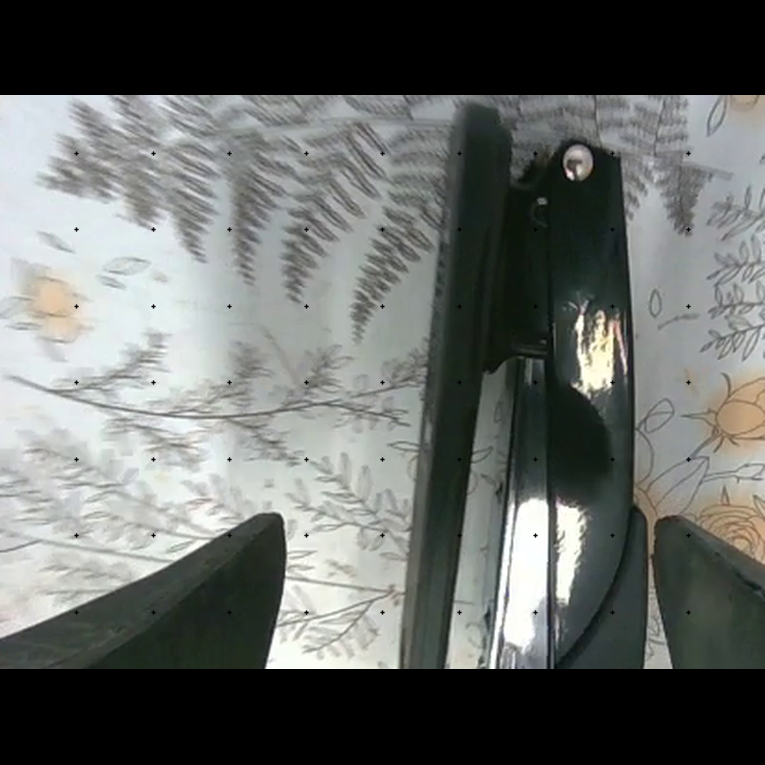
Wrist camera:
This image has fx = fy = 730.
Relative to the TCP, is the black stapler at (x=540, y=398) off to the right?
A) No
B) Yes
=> B
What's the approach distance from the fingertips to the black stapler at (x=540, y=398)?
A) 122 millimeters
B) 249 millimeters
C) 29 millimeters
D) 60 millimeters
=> C
